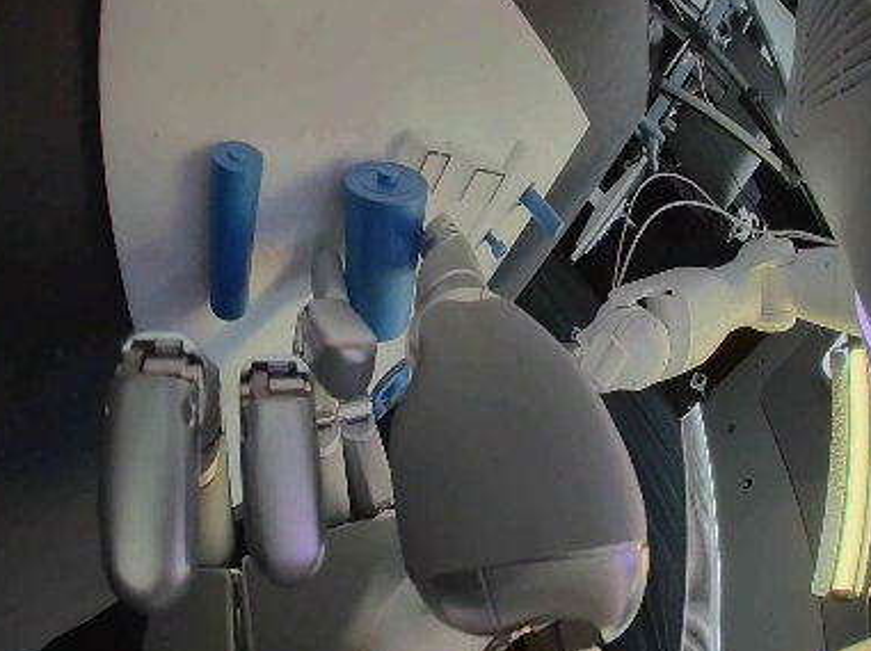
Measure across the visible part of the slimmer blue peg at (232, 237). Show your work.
True size ≈ 5.0 cm
Endpoints: (228, 321), (237, 143)
Size in the image = √((237 - 228)² + (321 - 143)²) = 178 px
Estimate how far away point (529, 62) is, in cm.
14.1
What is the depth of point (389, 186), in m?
0.108
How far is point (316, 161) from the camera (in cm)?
10.3
